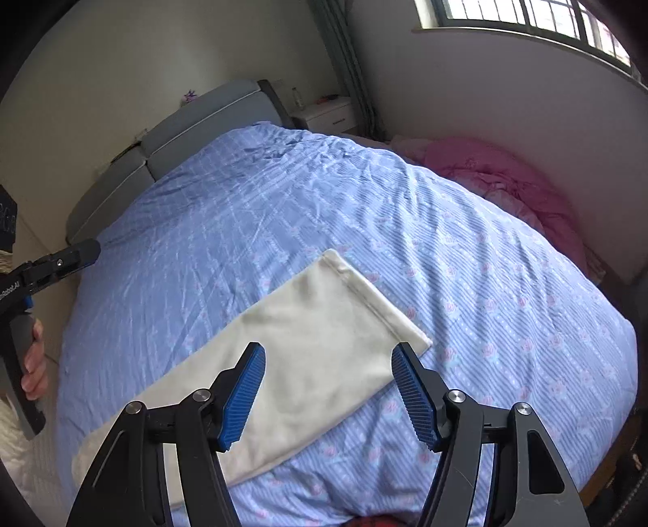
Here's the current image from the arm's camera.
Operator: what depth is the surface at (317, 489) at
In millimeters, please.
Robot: Roughly 219 mm
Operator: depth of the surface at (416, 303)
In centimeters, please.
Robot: Roughly 33.0 cm
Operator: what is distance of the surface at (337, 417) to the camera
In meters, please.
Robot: Roughly 0.272 m
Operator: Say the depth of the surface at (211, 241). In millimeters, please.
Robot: Roughly 606 mm
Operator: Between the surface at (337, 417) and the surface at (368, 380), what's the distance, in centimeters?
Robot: Roughly 6.1 cm
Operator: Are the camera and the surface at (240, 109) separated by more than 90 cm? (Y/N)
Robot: Y
